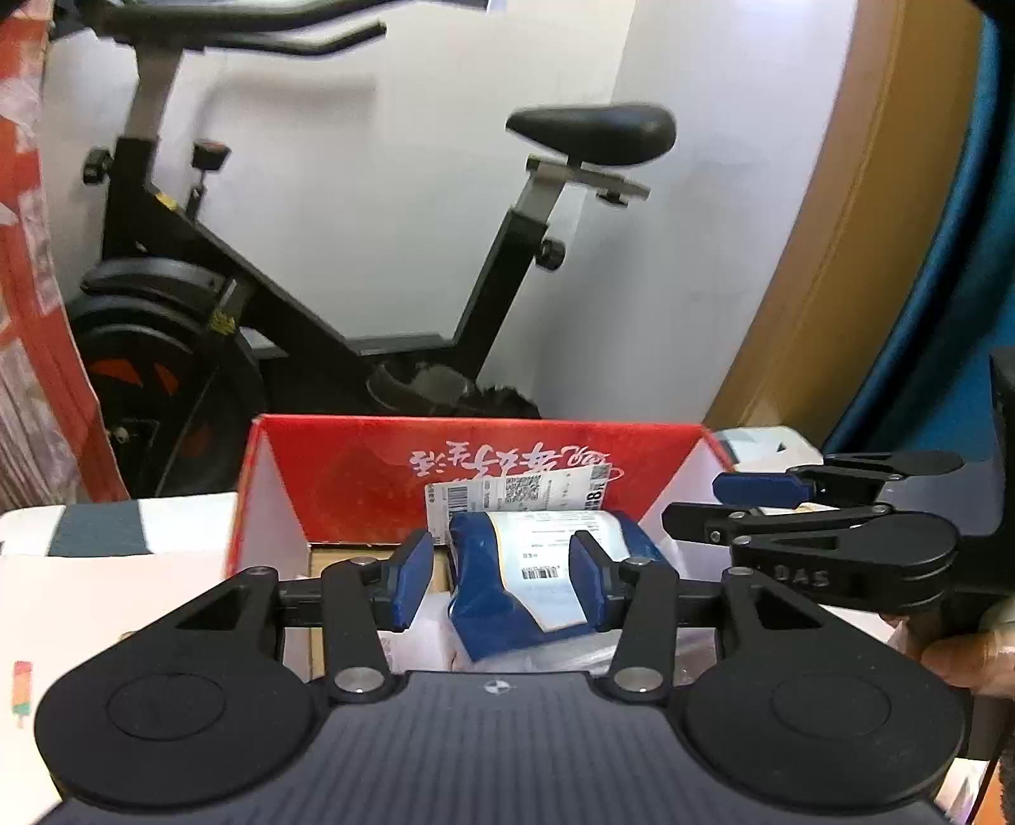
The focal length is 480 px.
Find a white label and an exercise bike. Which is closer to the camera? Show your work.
White label: at (576, 488), depth ≈ 33.5 cm
Exercise bike: at (181, 385), depth ≈ 61.4 cm
Comparison: 33.5 < 61.4
Closer to the camera: white label
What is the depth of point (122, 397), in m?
0.58
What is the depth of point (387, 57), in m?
0.64
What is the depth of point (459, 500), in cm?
31.7
